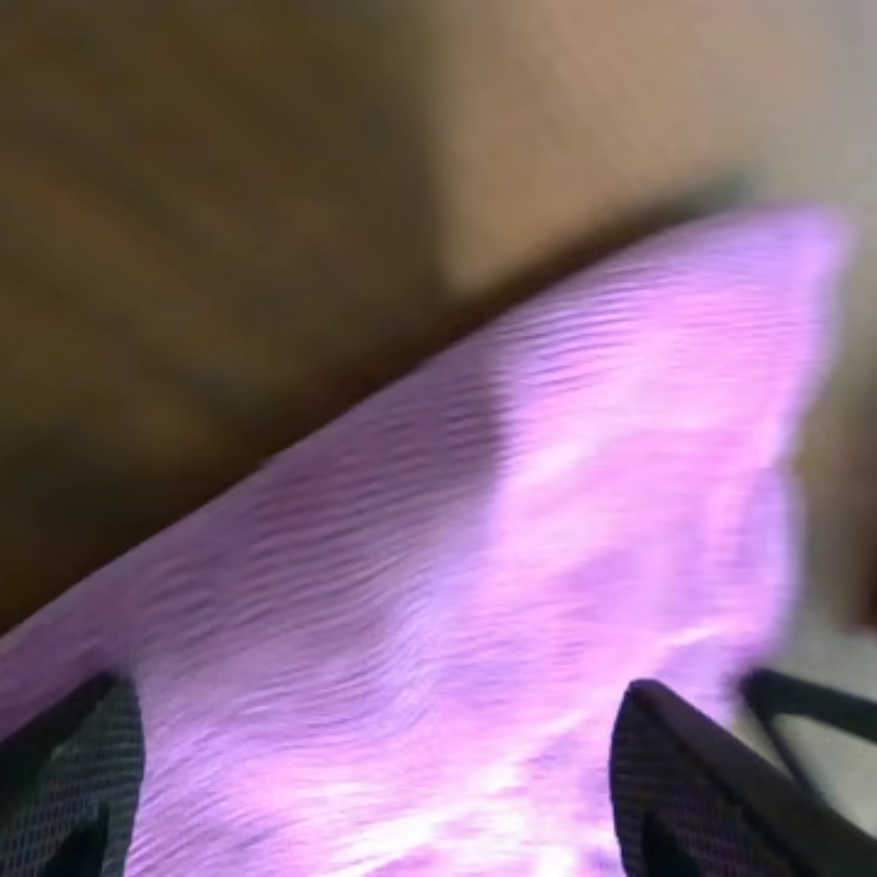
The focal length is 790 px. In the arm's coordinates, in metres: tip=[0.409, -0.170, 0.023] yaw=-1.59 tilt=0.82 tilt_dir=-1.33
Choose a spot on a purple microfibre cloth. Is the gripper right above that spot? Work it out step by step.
Purple microfibre cloth: at (381, 632)
Where the gripper would land: (240, 647)
Gap right in the picture ~ 0.025 m
Gap up in the picture ~ -0.007 m
Picture right, in the arm's axes = (cos(yaw), sin(yaw)) = (cos(-1.59), sin(-1.59)) = (-0.019, -1.000)
Picture up, in the arm's axes = (-sin(yaw), cos(yaw)) = (1.000, -0.019)
Move = gap right * picture right + gap up * picture up = 0.025 * (-0.019, -1.000) + (-0.007) * (1.000, -0.019) = (-0.007, -0.025) m
Goal = tip + move = (0.409, -0.170) + (-0.007, -0.025) = (0.402, -0.195) m
Distance to move = sqrt((-0.007)**2 + (-0.025)**2) = 0.026 m
Lined up (within 0.02 m)? 0.026 >= 0.02, so no
